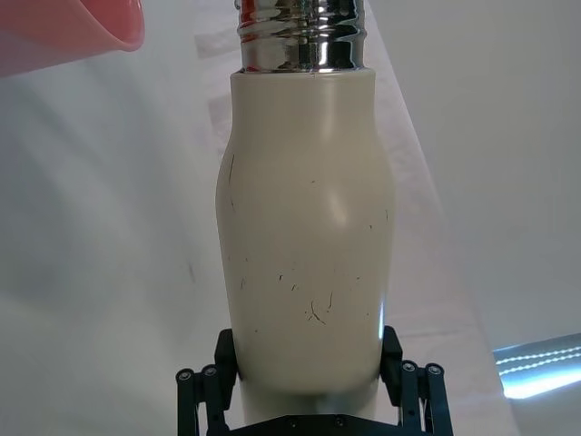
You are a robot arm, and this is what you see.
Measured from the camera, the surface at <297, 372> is 13.5 cm away.
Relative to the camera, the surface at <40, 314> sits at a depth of 16.2 cm.
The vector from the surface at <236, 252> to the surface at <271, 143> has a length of 3.9 cm.
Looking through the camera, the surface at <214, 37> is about 65.9 cm away.
